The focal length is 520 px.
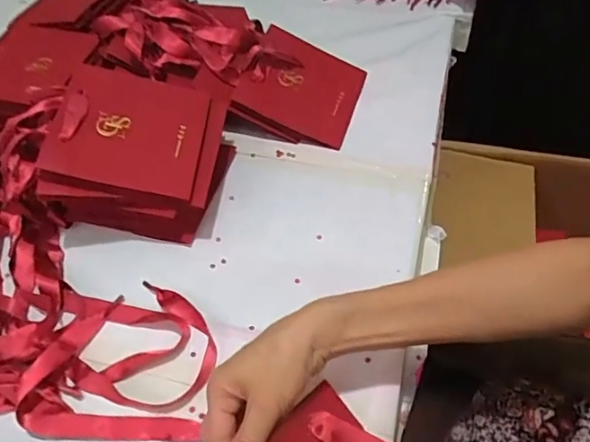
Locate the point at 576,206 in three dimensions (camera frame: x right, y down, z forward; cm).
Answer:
(47.0, -2.5, 86.6)

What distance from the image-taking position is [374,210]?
0.56m

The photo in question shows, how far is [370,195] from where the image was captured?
566mm

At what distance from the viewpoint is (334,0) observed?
2.627ft

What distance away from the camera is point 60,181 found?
48.0 cm

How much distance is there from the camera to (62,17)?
669mm

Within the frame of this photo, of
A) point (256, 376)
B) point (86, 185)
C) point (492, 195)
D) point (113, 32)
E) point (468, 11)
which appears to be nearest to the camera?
point (256, 376)

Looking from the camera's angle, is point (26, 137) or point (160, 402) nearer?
point (160, 402)

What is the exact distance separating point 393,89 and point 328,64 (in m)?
0.09

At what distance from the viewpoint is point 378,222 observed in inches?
21.50

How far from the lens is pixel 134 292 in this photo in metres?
0.51

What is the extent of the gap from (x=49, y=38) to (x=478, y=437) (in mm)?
675

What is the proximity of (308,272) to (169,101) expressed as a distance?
23.3cm

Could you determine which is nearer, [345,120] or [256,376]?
[256,376]

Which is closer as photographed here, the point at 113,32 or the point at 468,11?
the point at 113,32

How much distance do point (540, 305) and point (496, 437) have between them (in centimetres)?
20.4

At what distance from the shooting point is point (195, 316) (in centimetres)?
48.4

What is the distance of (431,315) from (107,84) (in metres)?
0.40

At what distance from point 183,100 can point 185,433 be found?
33.3 centimetres

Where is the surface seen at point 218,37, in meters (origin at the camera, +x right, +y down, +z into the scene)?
(-0.093, -0.224, 0.630)

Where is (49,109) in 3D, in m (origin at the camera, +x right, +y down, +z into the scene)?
(-0.245, -0.111, 0.515)

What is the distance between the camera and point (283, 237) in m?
0.54

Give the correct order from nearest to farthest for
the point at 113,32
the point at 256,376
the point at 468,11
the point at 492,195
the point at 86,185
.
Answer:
the point at 256,376 → the point at 86,185 → the point at 113,32 → the point at 468,11 → the point at 492,195
